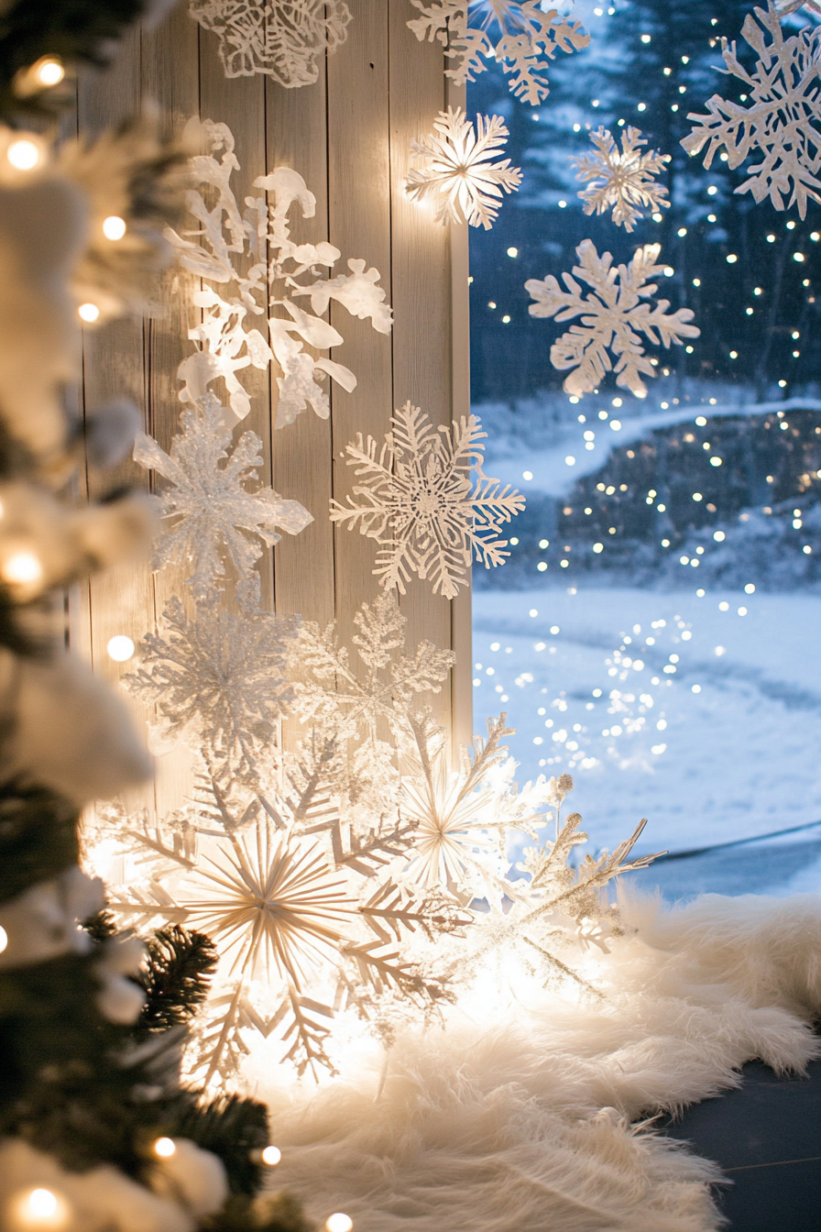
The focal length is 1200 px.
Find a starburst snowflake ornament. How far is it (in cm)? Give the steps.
Position in the image: (427, 503)
Endpoints: (393, 419), (466, 584)
Apparent span = sqrt((466 - 393)^2 + (584 - 419)^2) = 180 px
Actual span: about 16.5 cm
Depth = focal length * actual span / apparent span = 1200 * 16.5 / 180 = 110.0 cm
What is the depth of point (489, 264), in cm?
113.7
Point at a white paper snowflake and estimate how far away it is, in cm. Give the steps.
Position in the image: (265, 287)
Endpoints: (208, 120), (323, 418)
Apparent span = sqrt((323 - 208)^2 + (418 - 120)^2) = 319 px
Actual span: about 27.1 cm
Depth = focal length * actual span / apparent span = 1200 * 27.1 / 319 = 101.9 cm
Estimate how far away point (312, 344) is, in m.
1.041
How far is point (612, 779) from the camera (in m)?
1.209
